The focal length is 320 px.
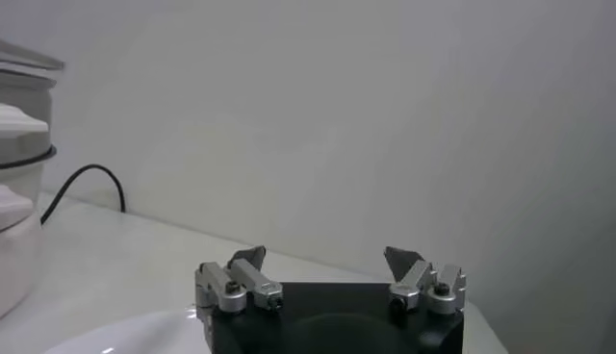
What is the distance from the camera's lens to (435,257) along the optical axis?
0.48 m

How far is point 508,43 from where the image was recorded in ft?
1.36

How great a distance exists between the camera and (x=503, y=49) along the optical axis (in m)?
0.42

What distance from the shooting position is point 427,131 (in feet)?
1.49

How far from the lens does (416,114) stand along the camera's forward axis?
1.488ft

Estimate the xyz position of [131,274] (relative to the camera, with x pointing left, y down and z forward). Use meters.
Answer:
(0.228, 0.122, 0.395)

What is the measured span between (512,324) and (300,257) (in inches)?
13.56

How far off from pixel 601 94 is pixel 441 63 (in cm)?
20.2

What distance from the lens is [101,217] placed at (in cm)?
54.1

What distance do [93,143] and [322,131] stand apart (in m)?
0.43

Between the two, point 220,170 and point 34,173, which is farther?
point 220,170

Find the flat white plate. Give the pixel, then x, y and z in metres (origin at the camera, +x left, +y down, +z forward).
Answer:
(115, 335), at (0.163, 0.131, 0.261)

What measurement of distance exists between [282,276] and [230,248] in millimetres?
111

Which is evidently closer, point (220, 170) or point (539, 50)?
point (539, 50)

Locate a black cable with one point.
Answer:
(93,166)

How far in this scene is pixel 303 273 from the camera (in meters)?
0.48

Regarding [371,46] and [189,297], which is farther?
[371,46]

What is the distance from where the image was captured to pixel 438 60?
0.43 m

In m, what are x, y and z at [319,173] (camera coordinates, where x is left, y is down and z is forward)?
(-0.012, -0.007, 0.498)
